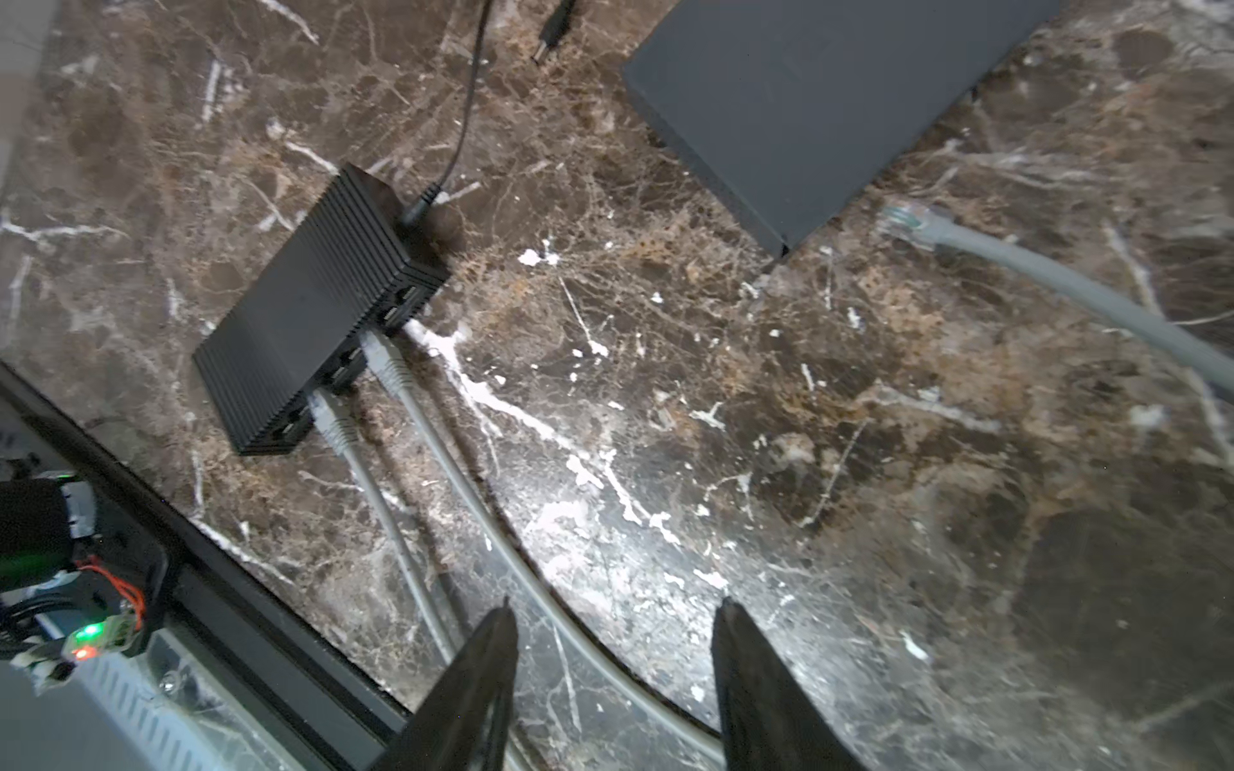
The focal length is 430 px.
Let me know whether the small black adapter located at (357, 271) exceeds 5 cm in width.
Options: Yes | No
Yes

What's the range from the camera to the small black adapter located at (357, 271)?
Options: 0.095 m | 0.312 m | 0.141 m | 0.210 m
0.210 m

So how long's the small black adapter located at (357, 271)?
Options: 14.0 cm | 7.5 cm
14.0 cm

